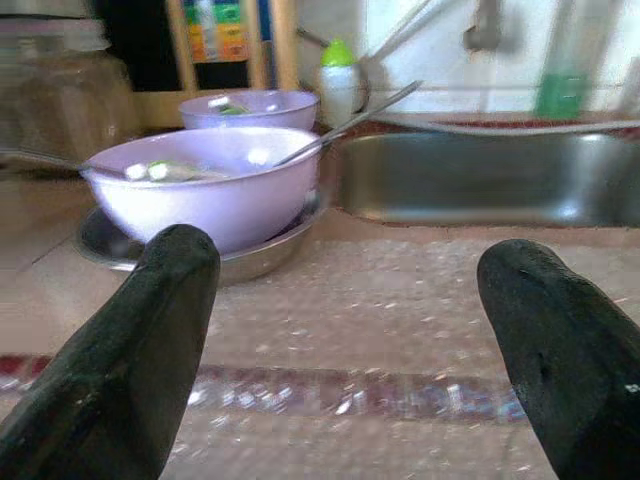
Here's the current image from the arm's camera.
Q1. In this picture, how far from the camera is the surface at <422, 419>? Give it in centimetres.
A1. 17.4 cm

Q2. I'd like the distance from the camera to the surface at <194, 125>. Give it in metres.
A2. 0.388 m

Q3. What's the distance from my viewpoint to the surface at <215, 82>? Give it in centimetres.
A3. 50.1 cm

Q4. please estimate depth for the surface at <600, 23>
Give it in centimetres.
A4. 54.5 cm

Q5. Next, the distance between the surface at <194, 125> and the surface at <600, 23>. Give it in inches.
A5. 21.9 in

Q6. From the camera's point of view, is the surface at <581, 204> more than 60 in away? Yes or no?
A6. no

